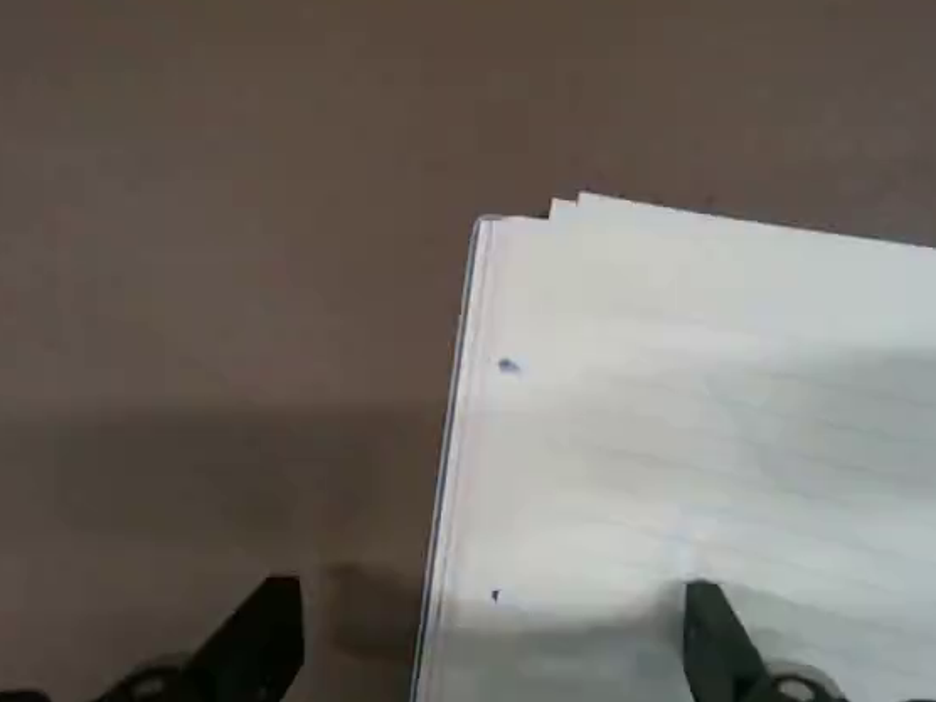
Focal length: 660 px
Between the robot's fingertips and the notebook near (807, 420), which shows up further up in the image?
the notebook near (807, 420)
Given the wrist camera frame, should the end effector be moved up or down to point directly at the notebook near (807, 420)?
up
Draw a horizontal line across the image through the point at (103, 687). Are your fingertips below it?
no
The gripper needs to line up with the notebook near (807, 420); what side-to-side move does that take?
right: 68 mm
